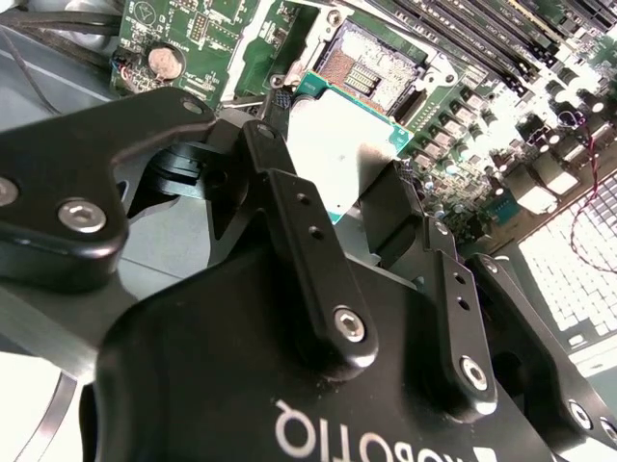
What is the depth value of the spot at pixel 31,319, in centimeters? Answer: The camera is 6.3 centimeters from the spot at pixel 31,319.
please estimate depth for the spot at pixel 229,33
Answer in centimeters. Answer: Depth: 22.5 centimeters.
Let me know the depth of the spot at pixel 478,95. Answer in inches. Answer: Maybe 9.5 inches.
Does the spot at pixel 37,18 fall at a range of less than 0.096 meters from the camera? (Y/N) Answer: N
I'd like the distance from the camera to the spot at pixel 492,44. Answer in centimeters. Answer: Approximately 22.2 centimeters.
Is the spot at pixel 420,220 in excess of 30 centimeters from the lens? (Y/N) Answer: N
